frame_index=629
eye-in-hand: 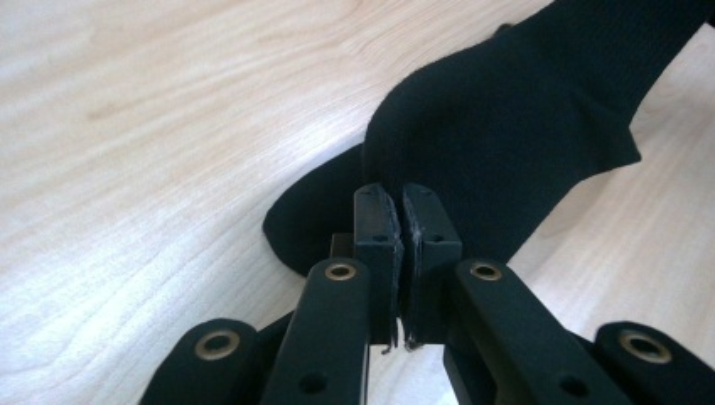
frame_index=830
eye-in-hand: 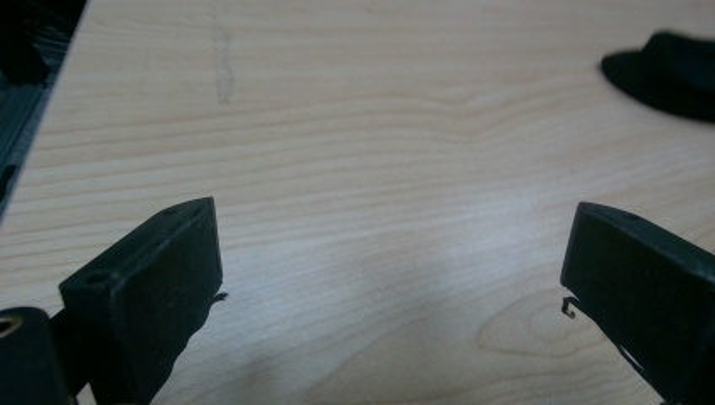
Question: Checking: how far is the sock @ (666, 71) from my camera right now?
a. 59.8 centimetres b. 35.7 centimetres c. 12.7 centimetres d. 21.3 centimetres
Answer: d

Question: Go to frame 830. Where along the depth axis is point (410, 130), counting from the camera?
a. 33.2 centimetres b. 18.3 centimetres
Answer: b

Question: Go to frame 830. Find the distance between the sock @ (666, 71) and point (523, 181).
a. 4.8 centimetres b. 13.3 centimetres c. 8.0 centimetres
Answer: b

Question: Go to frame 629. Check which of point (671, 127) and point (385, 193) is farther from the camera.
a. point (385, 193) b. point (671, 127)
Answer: b

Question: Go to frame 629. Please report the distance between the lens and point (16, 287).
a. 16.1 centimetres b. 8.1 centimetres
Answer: a

